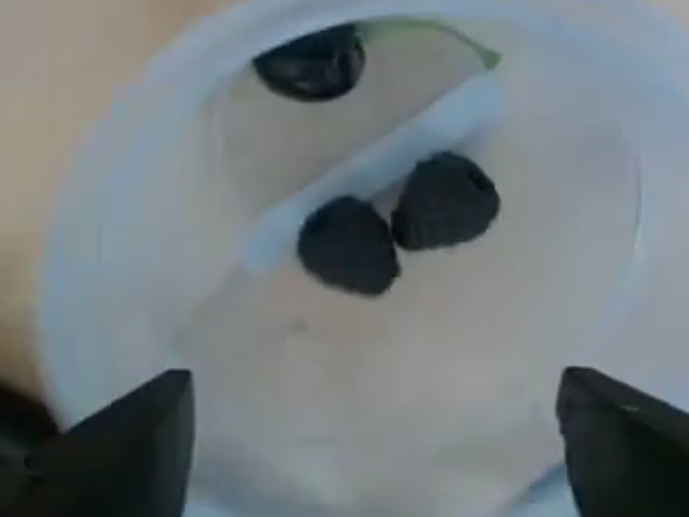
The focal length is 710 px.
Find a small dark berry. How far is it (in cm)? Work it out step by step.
Pixel: (312, 68)
Endpoints: (269, 87), (362, 50)
Size in pixels = √((362 - 269)² + (87 - 50)²) = 100 px
Physical size ≈ 2.3 cm
Depth = focal length · physical size / size in pixels = 710 · 2.3 / 100 = 16.3 cm
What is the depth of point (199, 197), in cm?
18.6
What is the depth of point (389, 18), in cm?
16.4
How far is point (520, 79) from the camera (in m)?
0.173
